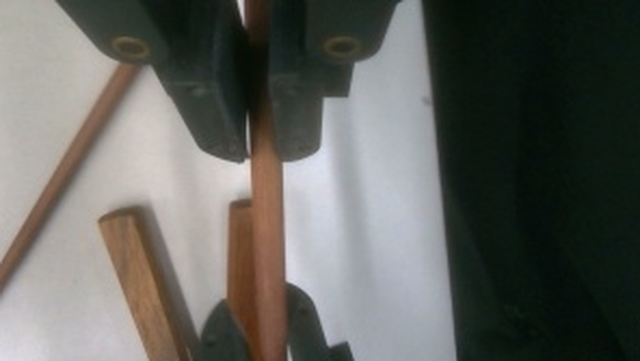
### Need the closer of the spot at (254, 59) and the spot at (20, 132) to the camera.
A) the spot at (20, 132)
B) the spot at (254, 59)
B) the spot at (254, 59)

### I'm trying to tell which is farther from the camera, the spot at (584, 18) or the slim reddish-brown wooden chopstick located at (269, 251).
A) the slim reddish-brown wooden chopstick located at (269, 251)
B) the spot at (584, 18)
B) the spot at (584, 18)

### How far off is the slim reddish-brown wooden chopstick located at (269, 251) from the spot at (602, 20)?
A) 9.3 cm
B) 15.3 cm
B) 15.3 cm

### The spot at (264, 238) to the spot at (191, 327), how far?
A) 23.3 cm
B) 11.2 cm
B) 11.2 cm

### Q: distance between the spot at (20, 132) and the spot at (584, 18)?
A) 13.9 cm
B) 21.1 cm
B) 21.1 cm

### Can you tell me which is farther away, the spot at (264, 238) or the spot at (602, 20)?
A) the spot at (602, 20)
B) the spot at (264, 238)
A) the spot at (602, 20)

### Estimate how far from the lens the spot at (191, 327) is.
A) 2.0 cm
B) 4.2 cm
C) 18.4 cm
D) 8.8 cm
C) 18.4 cm

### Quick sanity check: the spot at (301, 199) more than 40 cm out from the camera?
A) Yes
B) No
B) No

